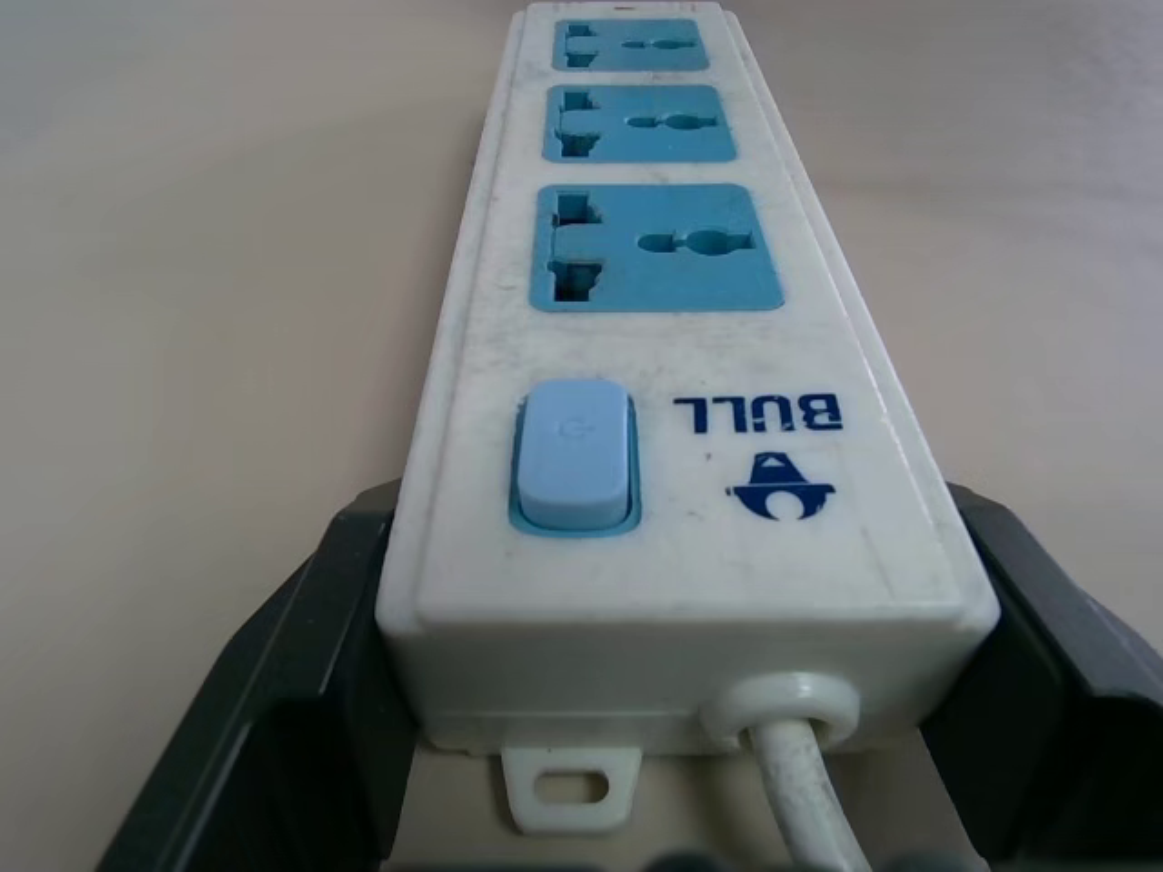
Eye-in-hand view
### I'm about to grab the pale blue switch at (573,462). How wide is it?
0.4 in

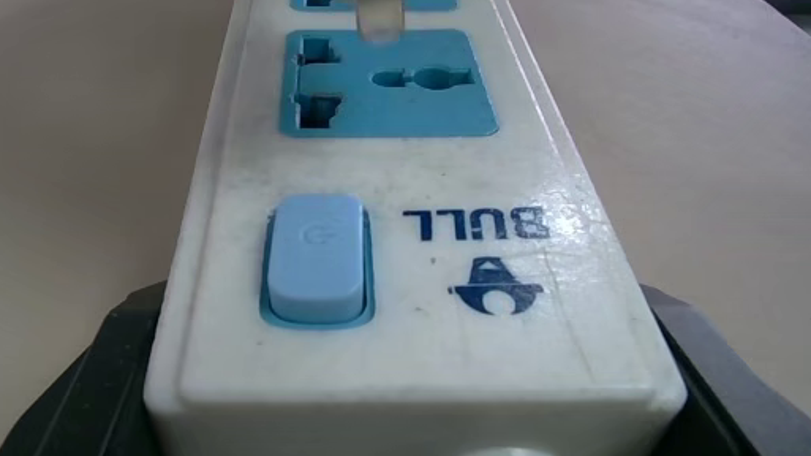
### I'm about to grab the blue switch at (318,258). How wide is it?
0.4 in

